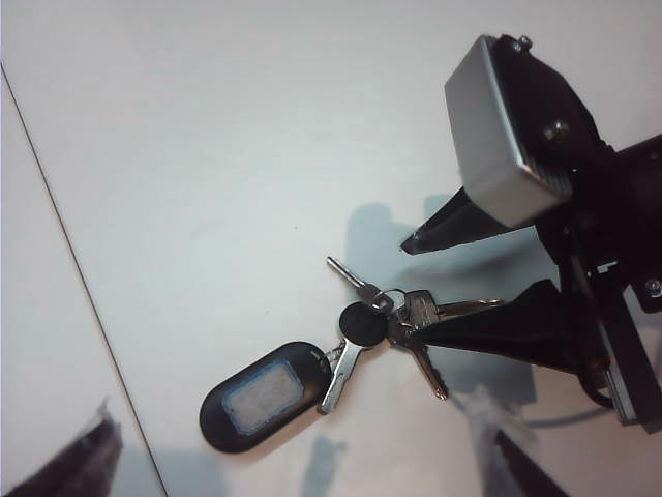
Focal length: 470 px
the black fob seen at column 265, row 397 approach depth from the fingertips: 103 mm
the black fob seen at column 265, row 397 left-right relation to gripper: Left
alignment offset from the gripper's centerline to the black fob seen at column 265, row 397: Left by 28 mm / down by 96 mm
